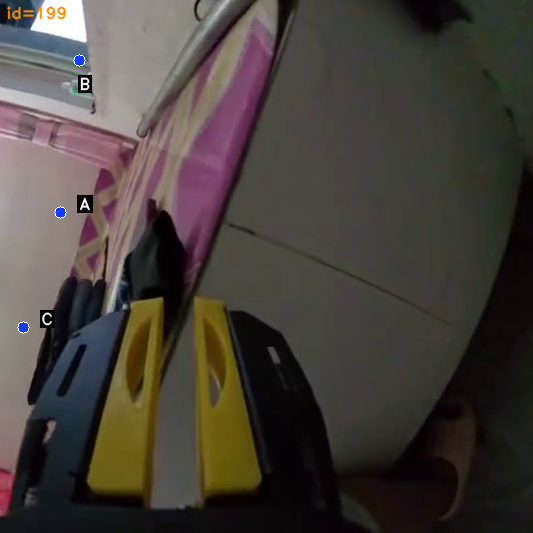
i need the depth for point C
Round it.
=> About 1.9 m.
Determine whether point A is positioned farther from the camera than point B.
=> yes
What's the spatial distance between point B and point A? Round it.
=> I'd say 1.2 m.
